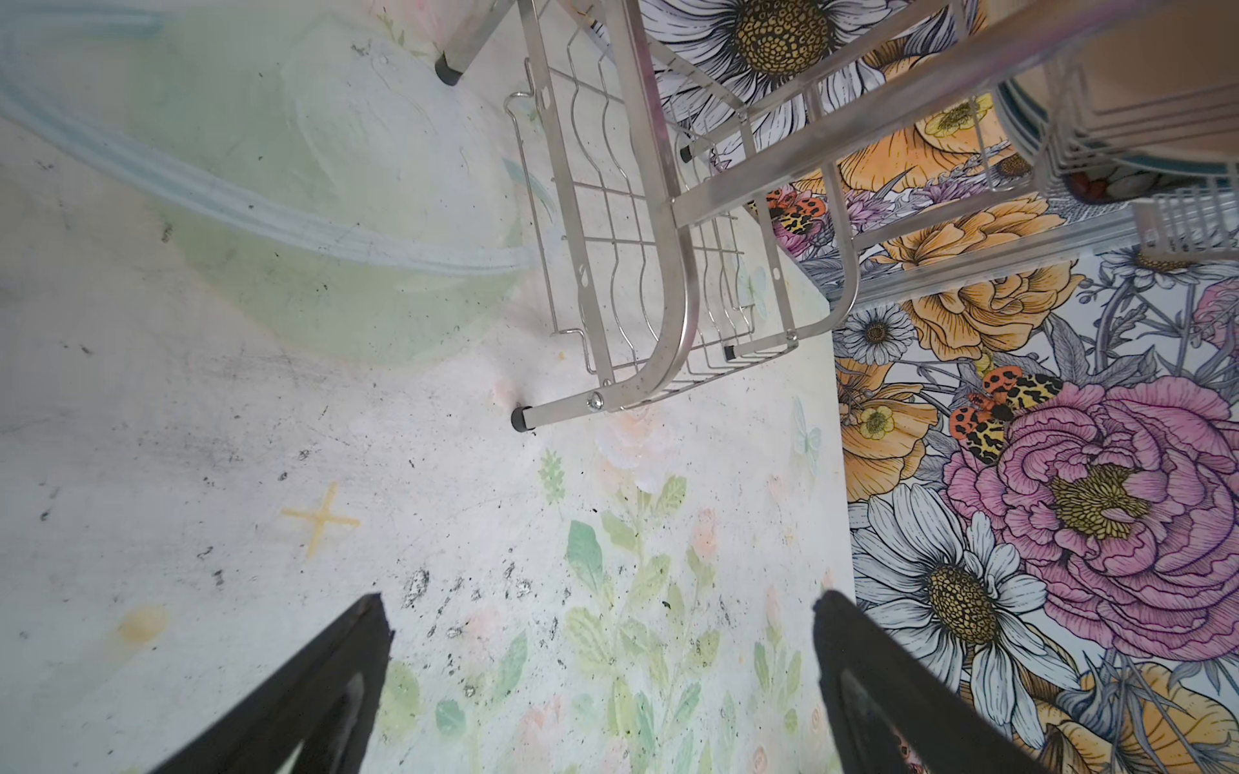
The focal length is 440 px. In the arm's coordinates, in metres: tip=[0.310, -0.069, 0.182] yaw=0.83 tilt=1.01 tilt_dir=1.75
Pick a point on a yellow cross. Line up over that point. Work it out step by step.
Yellow cross: pixel (320, 517)
Going straight down, the gripper lands at: (352, 560)
Error right in the image ≈ -0.016 m
Error up in the image ≈ 0.019 m
Image right, in the arm's axes = (cos(yaw), sin(yaw)) = (cos(0.83), sin(0.83)) = (0.675, 0.738)
Image up, in the arm's axes = (-sin(yaw), cos(yaw)) = (-0.738, 0.675)
Move = error right · image right + error up · image up = -0.016 · (0.675, 0.738) + 0.019 · (-0.738, 0.675) = (-0.025, 0.001) m
Goal = tip + move = (0.310, -0.069) + (-0.025, 0.001) = (0.285, -0.068) m
Distance to move = √((-0.025)² + 0.001²) = 0.025 m
Lined up already (within 0.02 m)? 0.025 ≥ 0.02, so no
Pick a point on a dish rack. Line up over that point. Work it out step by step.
Dish rack: pixel (668, 334)
Going straight down, the gripper lands at: (352, 560)
Error right in the image ≈ 0.078 m
Error up in the image ≈ 0.092 m
Image right, in the arm's axes = (cos(yaw), sin(yaw)) = (cos(0.83), sin(0.83)) = (0.675, 0.738)
Image up, in the arm's axes = (-sin(yaw), cos(yaw)) = (-0.738, 0.675)
Move = error right · image right + error up · image up = 0.078 · (0.675, 0.738) + 0.092 · (-0.738, 0.675) = (-0.015, 0.120) m
Goal = tip + move = (0.310, -0.069) + (-0.015, 0.120) = (0.295, 0.051) m
Distance to move = √((-0.015)² + 0.120²) = 0.121 m
Lined up already (within 0.02 m)? 0.121 ≥ 0.02, so no
